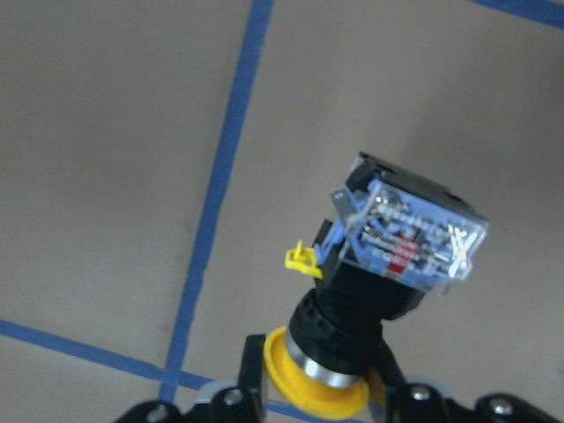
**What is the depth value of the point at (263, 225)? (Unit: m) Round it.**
0.21 m

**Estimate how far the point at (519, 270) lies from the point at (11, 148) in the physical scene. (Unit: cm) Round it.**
27 cm

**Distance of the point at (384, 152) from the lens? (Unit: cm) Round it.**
20 cm

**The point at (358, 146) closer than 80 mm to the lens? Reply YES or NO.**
NO

